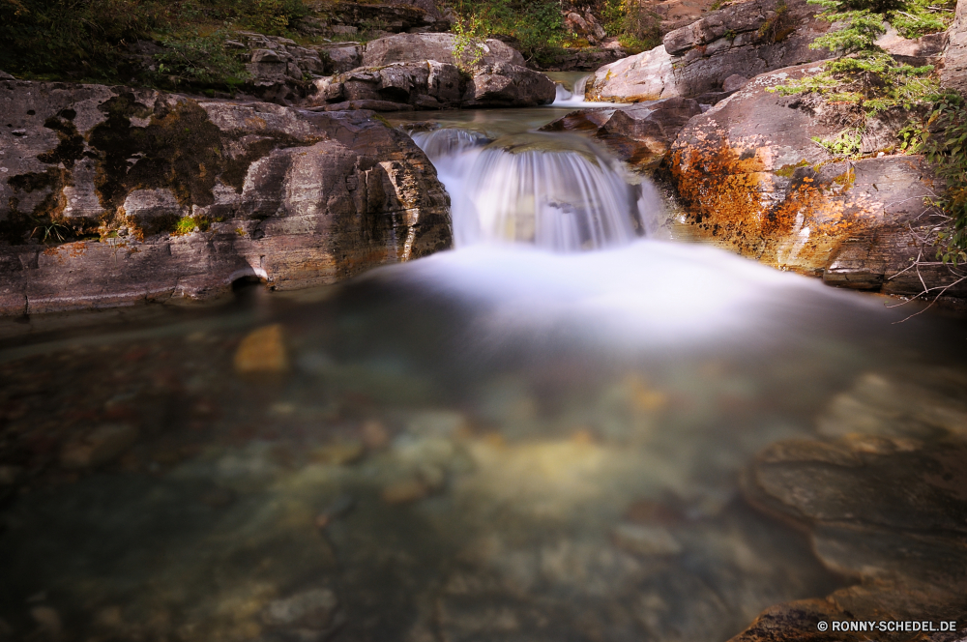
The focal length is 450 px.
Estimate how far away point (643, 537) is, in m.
1.983
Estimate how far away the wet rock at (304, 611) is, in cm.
165.2
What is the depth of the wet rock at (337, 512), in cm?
211.1
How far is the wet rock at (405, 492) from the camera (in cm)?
223.2
